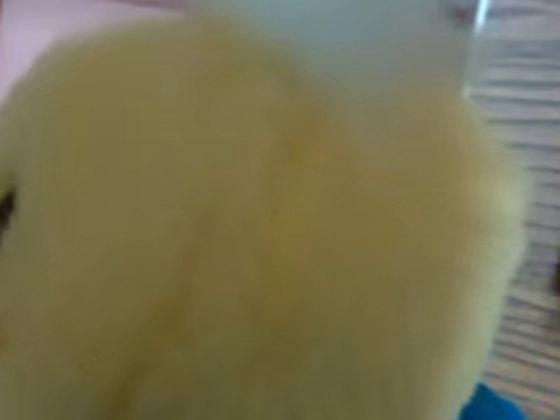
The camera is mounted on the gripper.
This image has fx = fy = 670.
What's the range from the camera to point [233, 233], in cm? Along the camera's viewing axis, point [233, 233] is 6.4 centimeters out.
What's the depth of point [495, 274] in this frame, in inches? From the viewpoint of this photo, point [495, 274] is 2.7 inches away.
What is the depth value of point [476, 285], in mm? In camera coordinates, point [476, 285] has a depth of 67 millimeters.
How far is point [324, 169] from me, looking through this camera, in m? Point [324, 169] sits 0.067 meters from the camera.
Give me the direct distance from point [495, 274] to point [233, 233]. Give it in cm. Taking depth into account, point [495, 274] and point [233, 233] are 2.6 centimeters apart.
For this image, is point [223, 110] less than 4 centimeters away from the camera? no
